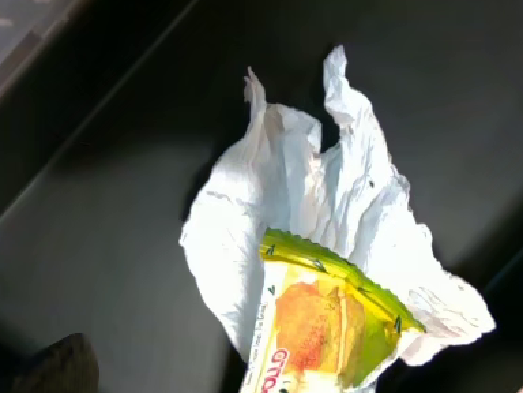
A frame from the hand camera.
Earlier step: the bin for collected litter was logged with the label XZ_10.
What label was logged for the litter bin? The litter bin was logged with the label XZ_10.
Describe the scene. A crumpled white sheet that looks like tissue or a napkin lies on a dark, smooth surface. A green, yellow and white snack wrapper with a food picture on it rests over its lower part. A dark, rounded shape pokes in at the bottom left corner.
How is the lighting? The light is uneven, with the white item brightly lit and dark shadows around it.
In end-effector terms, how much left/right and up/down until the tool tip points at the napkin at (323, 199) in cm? right: 0.6 / up: 0.9
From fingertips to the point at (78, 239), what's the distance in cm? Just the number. 11.5
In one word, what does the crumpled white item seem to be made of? Paper
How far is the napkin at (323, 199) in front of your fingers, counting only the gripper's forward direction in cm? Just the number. 7.3
